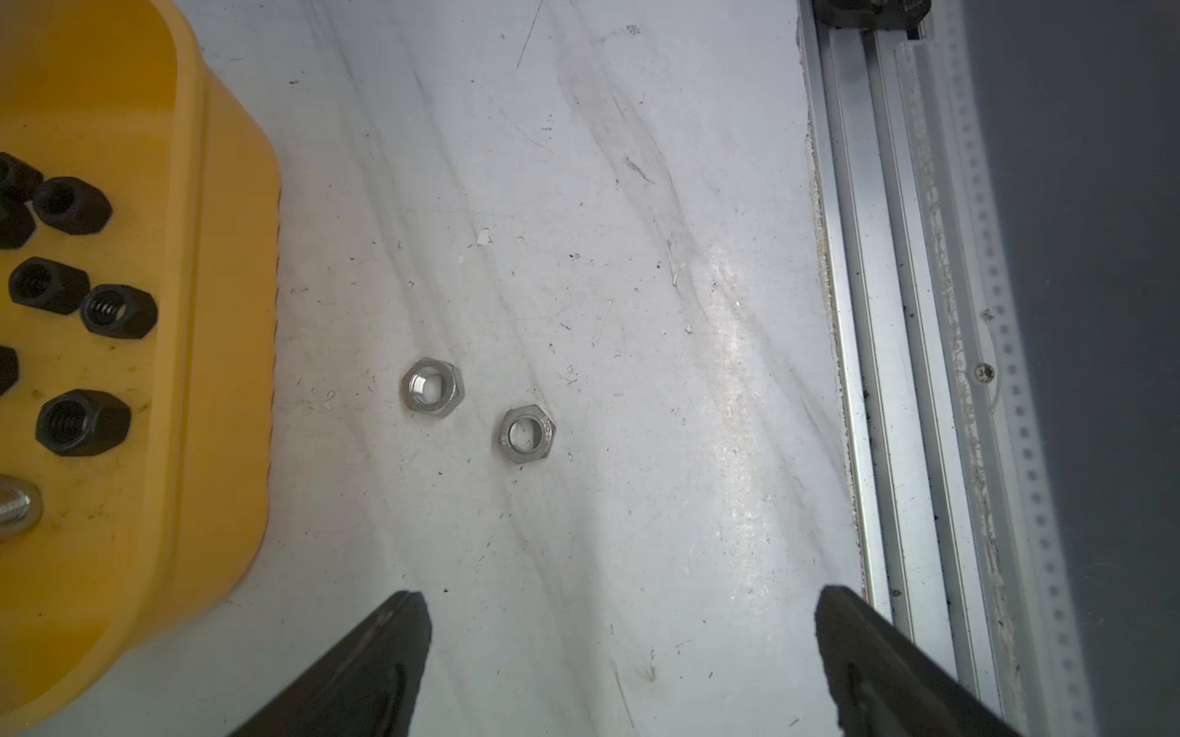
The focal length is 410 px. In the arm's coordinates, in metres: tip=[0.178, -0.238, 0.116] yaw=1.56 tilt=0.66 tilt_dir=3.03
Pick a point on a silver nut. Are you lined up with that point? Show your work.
Silver nut: at (432, 382)
Where the gripper would land if lowered vertically: (589, 525)
Gap right in the image: about -0.075 m
Gap up in the image: about 0.063 m
Image right, in the arm's axes = (cos(yaw), sin(yaw)) = (cos(1.56), sin(1.56)) = (0.011, 1.000)
Image up, in the arm's axes = (-sin(yaw), cos(yaw)) = (-1.000, 0.011)
Move = gap right * image right + gap up * image up = -0.075 * (0.011, 1.000) + 0.063 * (-1.000, 0.011) = (-0.064, -0.074) m
Target = tip + move = (0.178, -0.238) + (-0.064, -0.074) = (0.114, -0.312) m
Distance to move = sqrt((-0.064)^2 + (-0.074)^2) = 0.098 m
Lined up (within 0.02 m)? 0.098 >= 0.02, so no
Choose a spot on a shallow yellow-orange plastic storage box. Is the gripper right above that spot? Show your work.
Shallow yellow-orange plastic storage box: at (120, 113)
Where the gripper would land if lowered vertically: (589, 525)
Gap right in the image: about -0.211 m
Gap up in the image: about 0.174 m
Image right, in the arm's axes = (cos(yaw), sin(yaw)) = (cos(1.56), sin(1.56)) = (0.011, 1.000)
Image up, in the arm's axes = (-sin(yaw), cos(yaw)) = (-1.000, 0.011)
Move = gap right * image right + gap up * image up = -0.211 * (0.011, 1.000) + 0.174 * (-1.000, 0.011) = (-0.176, -0.209) m
Target = tip + move = (0.178, -0.238) + (-0.176, -0.209) = (0.002, -0.447) m
Distance to move = sqrt((-0.176)^2 + (-0.209)^2) = 0.273 m
Lined up (within 0.02 m)? 0.273 >= 0.02, so no
